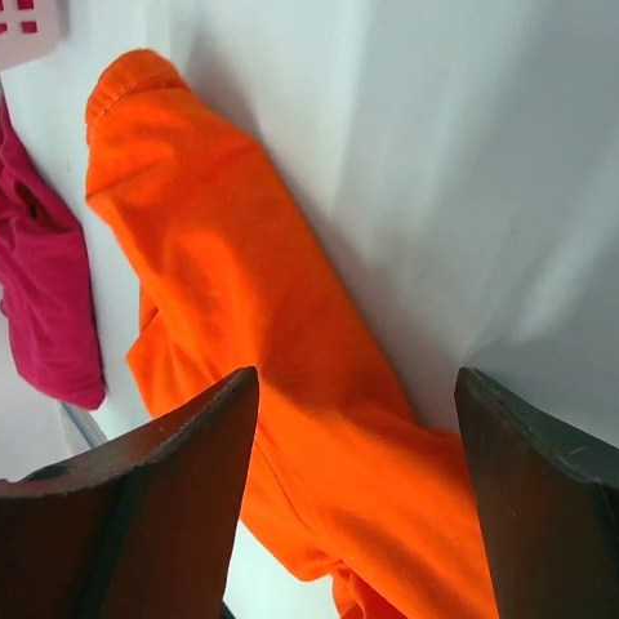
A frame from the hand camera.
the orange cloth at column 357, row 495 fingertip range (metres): 0.044
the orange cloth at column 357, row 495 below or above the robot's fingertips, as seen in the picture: below
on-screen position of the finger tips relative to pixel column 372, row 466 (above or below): above
